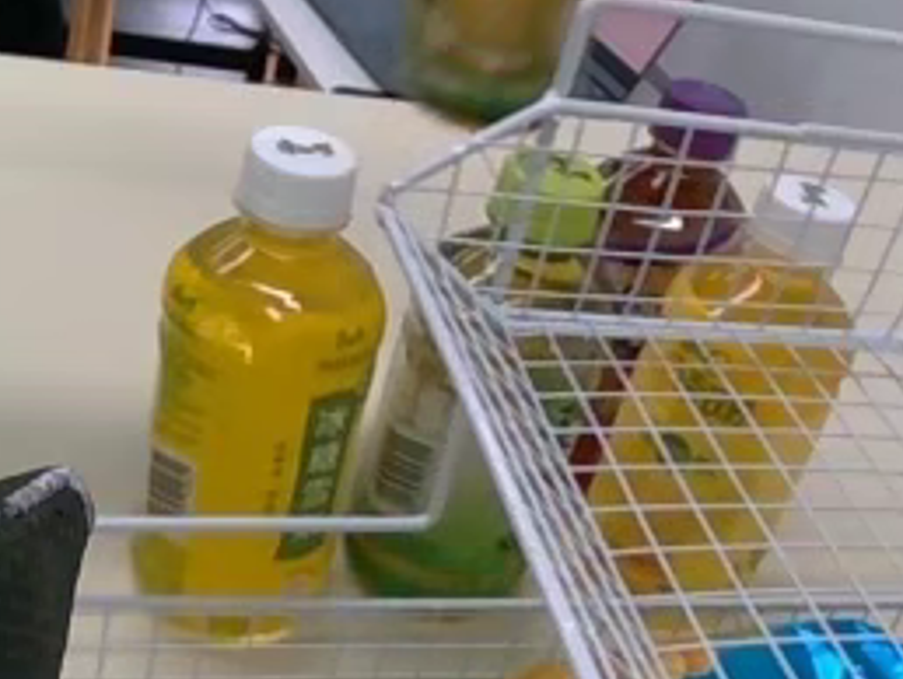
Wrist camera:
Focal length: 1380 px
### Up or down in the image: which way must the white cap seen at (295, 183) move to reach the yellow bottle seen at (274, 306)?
down

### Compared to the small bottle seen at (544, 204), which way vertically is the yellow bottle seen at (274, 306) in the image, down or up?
down

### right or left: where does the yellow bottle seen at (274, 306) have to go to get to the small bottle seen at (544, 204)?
right

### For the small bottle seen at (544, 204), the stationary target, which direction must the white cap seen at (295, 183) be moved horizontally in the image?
right

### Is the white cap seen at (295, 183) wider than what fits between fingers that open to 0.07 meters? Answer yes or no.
no

